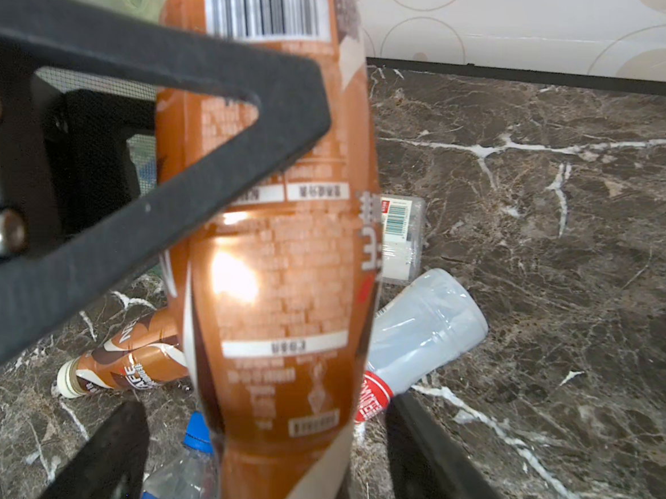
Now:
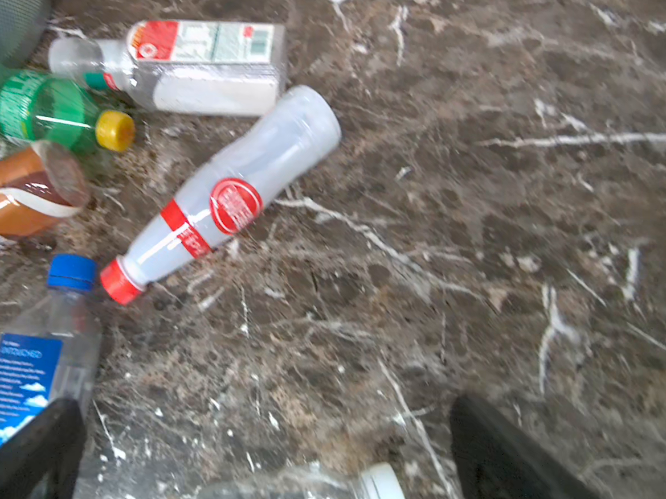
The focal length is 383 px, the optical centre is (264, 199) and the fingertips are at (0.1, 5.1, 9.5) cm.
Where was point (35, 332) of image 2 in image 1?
[170, 498]
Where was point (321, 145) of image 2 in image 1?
[463, 341]
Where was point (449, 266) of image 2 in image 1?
out of view
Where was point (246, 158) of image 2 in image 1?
[378, 345]
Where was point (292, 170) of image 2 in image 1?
[429, 364]
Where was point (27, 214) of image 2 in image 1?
[172, 364]
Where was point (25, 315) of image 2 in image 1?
[163, 474]
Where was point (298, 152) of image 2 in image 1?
[436, 348]
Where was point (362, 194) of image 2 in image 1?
[515, 396]
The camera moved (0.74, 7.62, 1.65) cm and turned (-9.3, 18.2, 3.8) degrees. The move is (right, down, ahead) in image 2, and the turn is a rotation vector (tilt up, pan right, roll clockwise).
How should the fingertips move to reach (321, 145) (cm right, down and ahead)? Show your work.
Match in image 1: (463, 341)
Lens distortion: small, but non-square pixels can throw off triangulation
Depth ≈ 28.1 cm
Right of the camera ≈ 4.2 cm
Down from the camera ≈ -3.7 cm
From the fingertips = (right, down, depth) - fingertips = (4.2, -3.7, 28.1) - (0.1, 5.1, 9.5) = (4.1, -8.8, 18.6) cm
Between the fingers? no
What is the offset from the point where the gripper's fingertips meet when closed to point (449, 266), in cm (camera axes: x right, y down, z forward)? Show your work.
Match in image 1: out of view, so can't triangulate
Depth ≈ 28.9 cm
Right of the camera ≈ 13.9 cm
Down from the camera ≈ 4.7 cm
From the fingertips = (right, down, depth) - fingertips = (13.9, 4.7, 28.9) - (0.1, 5.1, 9.5) = (13.8, -0.4, 19.4) cm
Between the fingers? no
